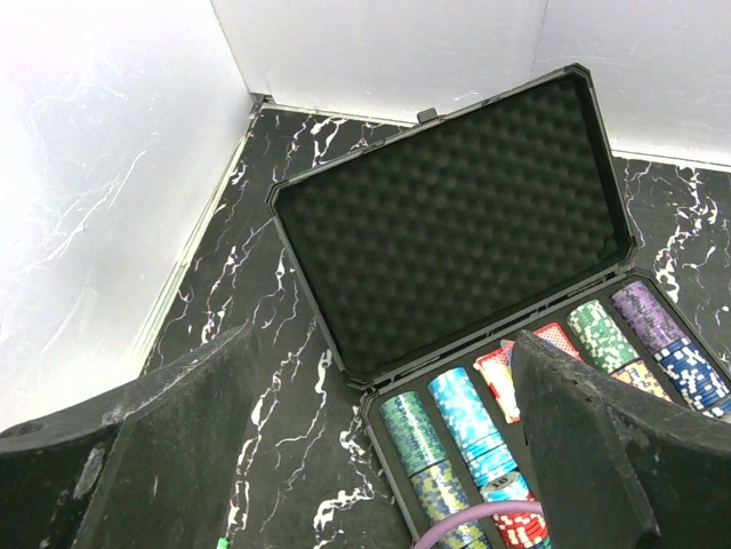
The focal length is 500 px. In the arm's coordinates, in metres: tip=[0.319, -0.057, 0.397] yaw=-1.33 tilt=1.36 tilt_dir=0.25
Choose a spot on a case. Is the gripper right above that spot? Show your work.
Case: at (457, 235)
Where the gripper would land: (406, 469)
Error right in the image ≈ 0.054 m
Error up in the image ≈ 0.213 m
Image right, in the arm's axes = (cos(yaw), sin(yaw)) = (cos(-1.33), sin(-1.33)) = (0.238, -0.971)
Image up, in the arm's axes = (-sin(yaw), cos(yaw)) = (0.971, 0.238)
Move = error right × image right + error up × image up = 0.054 × (0.238, -0.971) + 0.213 × (0.971, 0.238) = (0.220, -0.002) m
New position = tip + move = (0.319, -0.057) + (0.220, -0.002) = (0.539, -0.059) m
Distance to move = √(0.220² + (-0.002)²) = 0.220 m
Lined up (within 0.02 m)? 0.220 ≥ 0.02, so no
